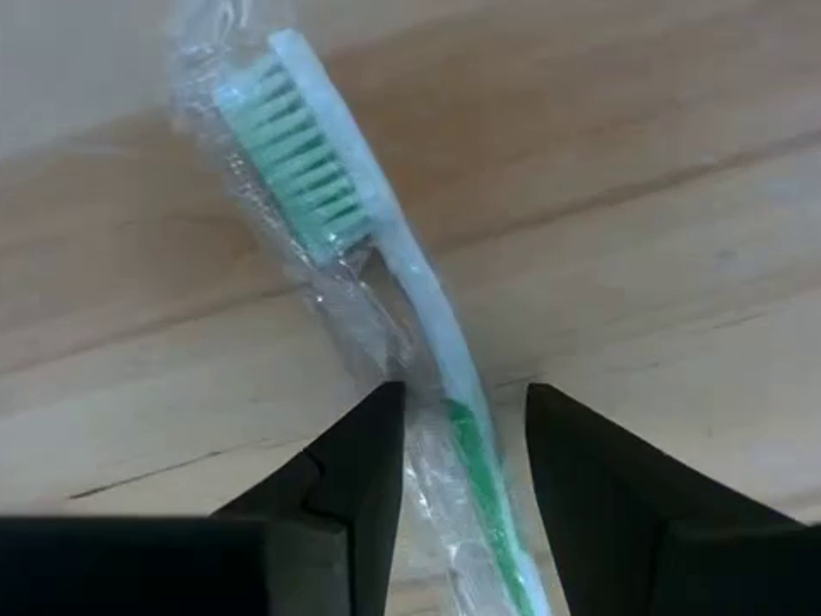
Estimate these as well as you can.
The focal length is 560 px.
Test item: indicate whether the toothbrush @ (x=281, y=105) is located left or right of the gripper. left
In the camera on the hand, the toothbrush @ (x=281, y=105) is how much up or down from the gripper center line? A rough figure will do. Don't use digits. fifty-five millimetres up
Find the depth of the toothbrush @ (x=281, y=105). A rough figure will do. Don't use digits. eighty-five millimetres
